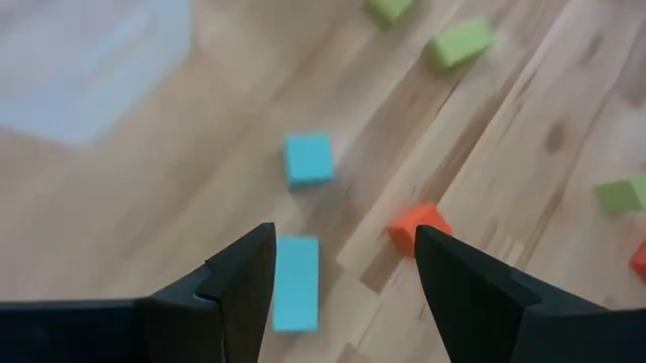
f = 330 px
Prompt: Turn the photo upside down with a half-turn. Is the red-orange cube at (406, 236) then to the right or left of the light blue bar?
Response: left

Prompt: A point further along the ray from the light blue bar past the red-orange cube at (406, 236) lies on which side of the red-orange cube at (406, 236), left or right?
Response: right

